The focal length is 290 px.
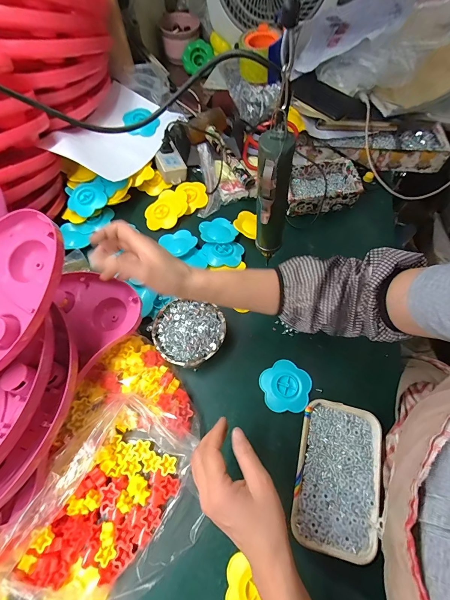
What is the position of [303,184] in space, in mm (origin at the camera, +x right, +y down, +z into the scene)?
(170, -251, 626)

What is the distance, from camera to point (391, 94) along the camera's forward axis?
0.604 metres

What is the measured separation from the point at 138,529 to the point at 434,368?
0.500m

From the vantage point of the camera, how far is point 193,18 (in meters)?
0.806

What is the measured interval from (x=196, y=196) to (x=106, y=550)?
0.604 m

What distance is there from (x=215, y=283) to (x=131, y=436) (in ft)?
0.871

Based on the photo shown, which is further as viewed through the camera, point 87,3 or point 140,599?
point 87,3

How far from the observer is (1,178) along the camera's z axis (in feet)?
1.630

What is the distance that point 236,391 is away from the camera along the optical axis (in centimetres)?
46.0

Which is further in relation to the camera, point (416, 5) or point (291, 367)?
point (416, 5)

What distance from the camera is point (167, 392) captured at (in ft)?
1.448

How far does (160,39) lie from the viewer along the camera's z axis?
0.790 meters

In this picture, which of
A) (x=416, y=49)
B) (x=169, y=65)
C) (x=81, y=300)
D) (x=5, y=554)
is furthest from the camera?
(x=169, y=65)

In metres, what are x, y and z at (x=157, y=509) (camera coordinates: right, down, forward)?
(-0.091, 0.282, 0.388)

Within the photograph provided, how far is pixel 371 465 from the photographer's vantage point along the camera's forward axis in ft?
1.294

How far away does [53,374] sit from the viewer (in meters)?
0.371

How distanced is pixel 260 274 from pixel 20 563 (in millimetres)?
469

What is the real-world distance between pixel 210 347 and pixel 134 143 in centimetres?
49.6

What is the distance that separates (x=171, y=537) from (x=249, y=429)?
6.51 inches

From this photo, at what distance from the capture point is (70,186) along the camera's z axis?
617mm

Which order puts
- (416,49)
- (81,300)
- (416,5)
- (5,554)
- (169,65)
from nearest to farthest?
(5,554)
(81,300)
(416,49)
(416,5)
(169,65)

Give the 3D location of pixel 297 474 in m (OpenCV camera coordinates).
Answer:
(0.099, 0.237, 0.392)

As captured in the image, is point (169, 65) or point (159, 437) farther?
point (169, 65)
